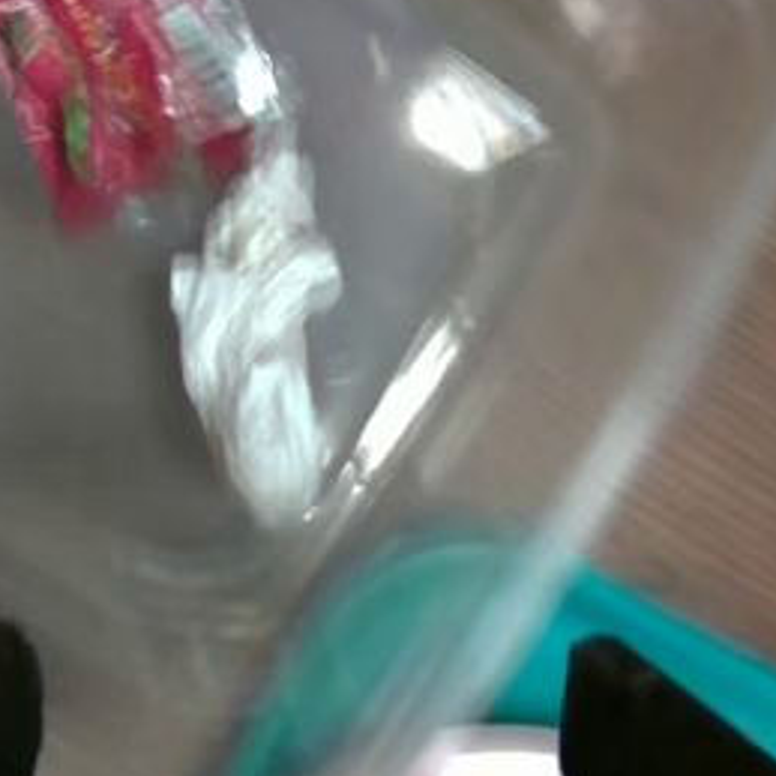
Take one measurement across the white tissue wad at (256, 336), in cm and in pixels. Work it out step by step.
Physical size ≈ 9.0 cm
Opposite edges: (256, 160), (256, 513)
Apparent size = 513 − 160 = 353 px
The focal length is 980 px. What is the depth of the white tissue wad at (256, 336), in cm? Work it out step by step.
Depth = focal length × physical size ÷ apparent size = 980 × 9.0 ÷ 353 = 25.0 cm
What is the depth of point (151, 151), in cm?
22.7
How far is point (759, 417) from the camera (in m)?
0.269
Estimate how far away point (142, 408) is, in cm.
24.8
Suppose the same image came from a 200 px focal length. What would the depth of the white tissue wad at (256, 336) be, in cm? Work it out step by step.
Depth = focal length × physical size ÷ apparent size = 200 × 9.0 ÷ 353 = 5.1 cm
